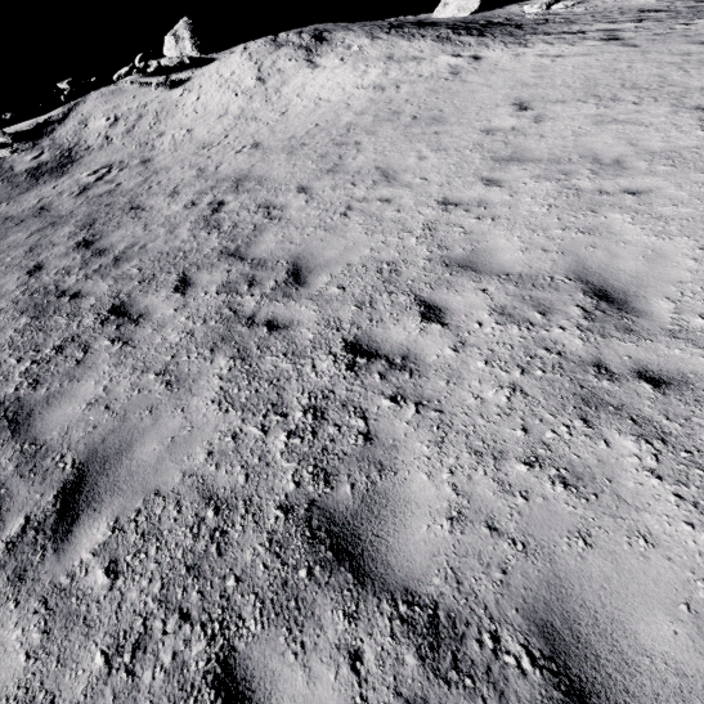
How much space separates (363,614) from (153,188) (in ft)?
42.1

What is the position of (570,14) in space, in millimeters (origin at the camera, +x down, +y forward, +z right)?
(-18046, 22681, 11718)

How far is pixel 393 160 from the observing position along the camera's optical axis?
9.91 meters

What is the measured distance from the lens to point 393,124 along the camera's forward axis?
490 inches

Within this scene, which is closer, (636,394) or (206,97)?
(636,394)

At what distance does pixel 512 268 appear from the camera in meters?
5.50

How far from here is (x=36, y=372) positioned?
534 centimetres

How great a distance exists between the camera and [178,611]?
2755mm

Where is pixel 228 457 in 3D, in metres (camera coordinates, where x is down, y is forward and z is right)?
(0.98, 3.76, -1.14)

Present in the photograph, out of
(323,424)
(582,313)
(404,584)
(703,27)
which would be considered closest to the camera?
(404,584)

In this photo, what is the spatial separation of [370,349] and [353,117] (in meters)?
12.1

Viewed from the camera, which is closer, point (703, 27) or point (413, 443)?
point (413, 443)

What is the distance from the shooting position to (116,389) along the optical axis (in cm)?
481

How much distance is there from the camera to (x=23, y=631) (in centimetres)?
278

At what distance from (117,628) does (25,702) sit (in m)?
0.57

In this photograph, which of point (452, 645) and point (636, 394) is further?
point (636, 394)

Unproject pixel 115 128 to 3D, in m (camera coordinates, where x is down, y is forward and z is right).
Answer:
(-10.08, 18.78, -10.69)

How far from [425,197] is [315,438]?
227 inches

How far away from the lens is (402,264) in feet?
19.9

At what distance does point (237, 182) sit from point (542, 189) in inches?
297

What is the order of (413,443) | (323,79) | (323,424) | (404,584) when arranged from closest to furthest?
(404,584) → (413,443) → (323,424) → (323,79)

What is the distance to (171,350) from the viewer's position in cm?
529

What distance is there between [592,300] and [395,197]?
4618 millimetres
